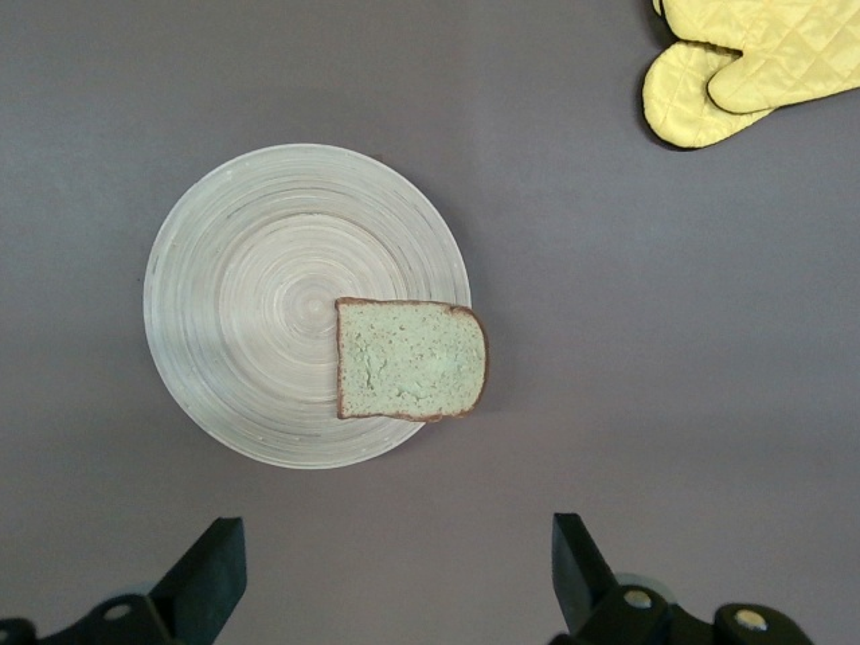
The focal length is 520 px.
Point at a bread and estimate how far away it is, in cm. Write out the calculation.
Position in the image: (410, 355)
Edges: (338, 357), (487, 363)
Span in pixels = √((487 − 338)² + (363 − 357)²) = 149 px
True span ≈ 14.0 cm
Depth = focal length × true span / span in pixels = 520 × 14.0 / 149 = 48.9 cm
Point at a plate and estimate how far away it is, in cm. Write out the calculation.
Position in the image: (290, 229)
Edges: (240, 451), (359, 154)
Span in pixels = √((359 − 240)² + (451 − 154)²) = 320 px
True span ≈ 29.8 cm
Depth = focal length × true span / span in pixels = 520 × 29.8 / 320 = 48.4 cm
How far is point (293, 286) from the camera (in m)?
0.505
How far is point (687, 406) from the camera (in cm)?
54.4
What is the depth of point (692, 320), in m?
0.532
